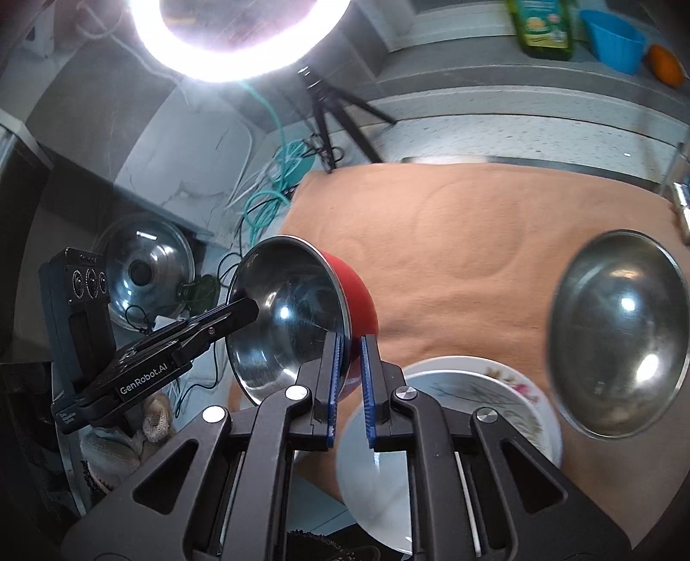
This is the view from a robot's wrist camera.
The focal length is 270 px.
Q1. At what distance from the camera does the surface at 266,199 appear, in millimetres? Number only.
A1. 529

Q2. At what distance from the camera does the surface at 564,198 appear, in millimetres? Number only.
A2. 198

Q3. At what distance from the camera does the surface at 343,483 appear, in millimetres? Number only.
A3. 182

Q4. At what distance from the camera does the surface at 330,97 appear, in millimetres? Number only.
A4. 298

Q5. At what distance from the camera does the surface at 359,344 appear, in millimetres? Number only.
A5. 119

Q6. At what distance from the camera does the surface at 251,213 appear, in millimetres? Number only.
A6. 572

